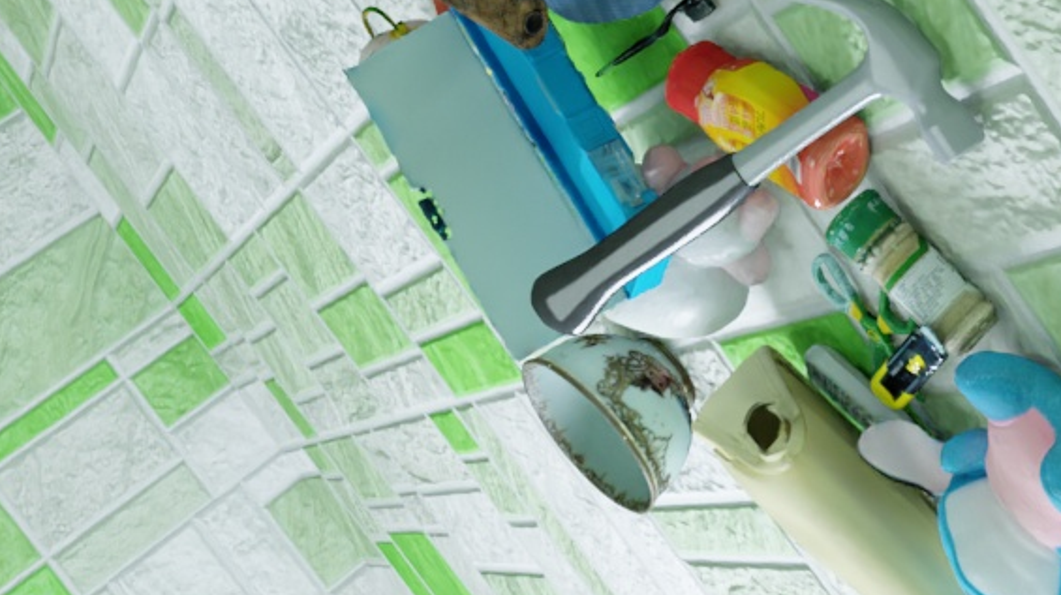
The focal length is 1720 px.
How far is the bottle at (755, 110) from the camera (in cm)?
102.5
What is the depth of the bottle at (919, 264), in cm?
100.8
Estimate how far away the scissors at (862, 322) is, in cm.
111.9
